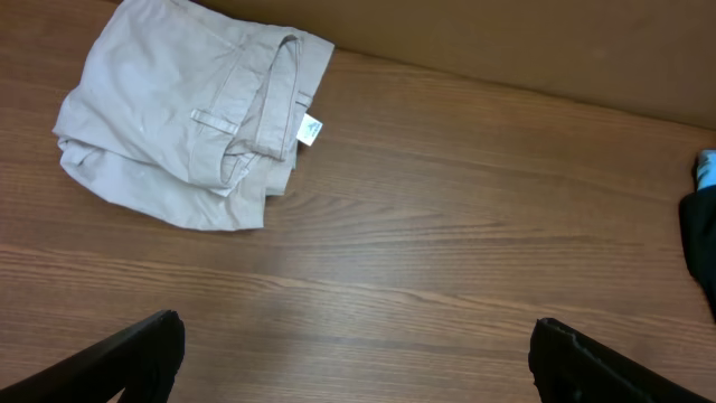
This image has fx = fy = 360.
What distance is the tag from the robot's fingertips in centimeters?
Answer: Approximately 42.6 centimetres
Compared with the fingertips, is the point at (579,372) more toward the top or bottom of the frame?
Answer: Bottom
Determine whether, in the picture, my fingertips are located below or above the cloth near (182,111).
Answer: Below
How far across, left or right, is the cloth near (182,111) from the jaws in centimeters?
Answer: 20.7 centimetres to the left
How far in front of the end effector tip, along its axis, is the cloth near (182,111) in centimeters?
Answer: Approximately 35.5 centimetres
